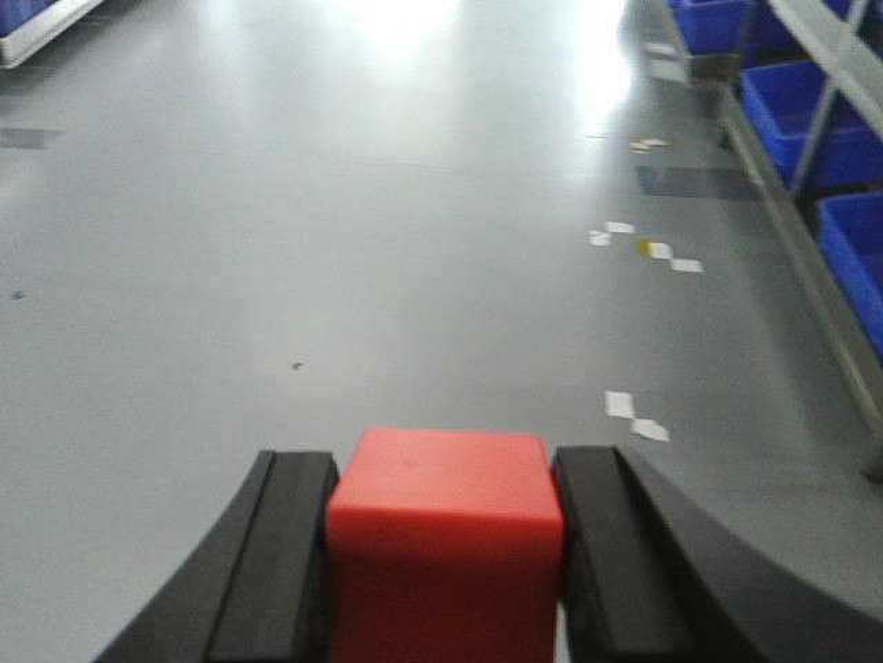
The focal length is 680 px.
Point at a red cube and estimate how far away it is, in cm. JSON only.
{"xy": [444, 531], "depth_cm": 10.4}
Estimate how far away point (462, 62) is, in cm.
279.6
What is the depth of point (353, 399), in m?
1.445
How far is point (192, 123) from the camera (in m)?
2.381
